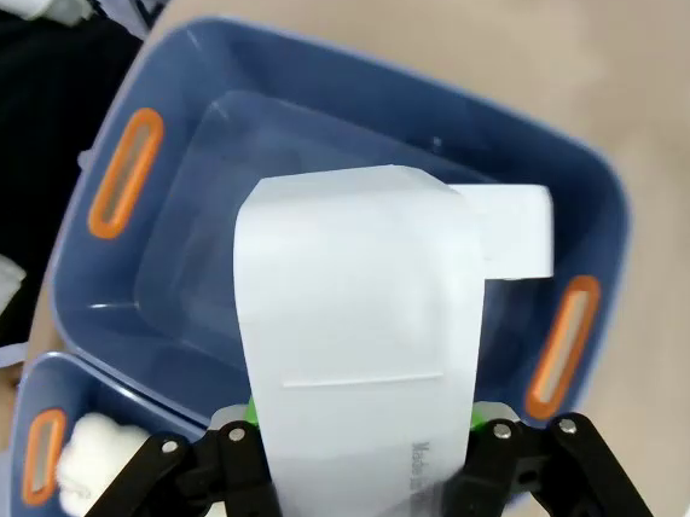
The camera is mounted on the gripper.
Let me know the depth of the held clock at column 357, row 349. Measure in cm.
Maybe 8.3 centimetres.

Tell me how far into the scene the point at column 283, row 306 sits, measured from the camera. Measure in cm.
Looks like 8.1 centimetres.

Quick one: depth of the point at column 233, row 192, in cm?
About 28.8 centimetres from the camera.

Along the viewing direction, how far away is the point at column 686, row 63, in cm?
Roughly 29.1 centimetres from the viewpoint.

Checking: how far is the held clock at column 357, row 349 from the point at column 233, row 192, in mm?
228 millimetres or so.

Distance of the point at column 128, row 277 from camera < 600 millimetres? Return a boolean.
true

